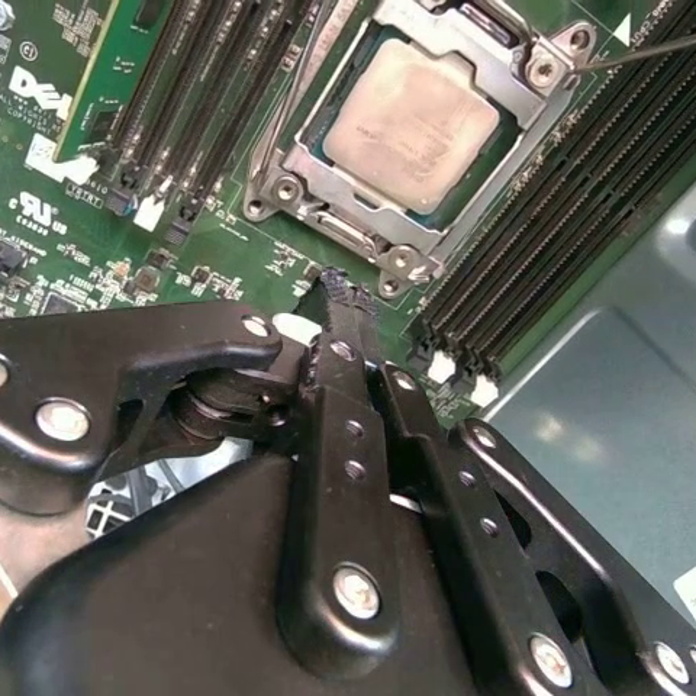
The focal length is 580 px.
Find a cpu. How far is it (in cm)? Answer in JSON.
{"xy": [422, 122], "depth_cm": 17.2}
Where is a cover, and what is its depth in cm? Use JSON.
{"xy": [296, 158], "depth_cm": 18.0}
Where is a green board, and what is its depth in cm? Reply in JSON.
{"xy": [54, 174], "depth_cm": 19.1}
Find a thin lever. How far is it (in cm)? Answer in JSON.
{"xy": [676, 47], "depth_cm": 13.6}
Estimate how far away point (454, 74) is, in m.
0.167
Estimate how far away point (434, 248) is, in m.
0.198
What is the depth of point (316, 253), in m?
0.203
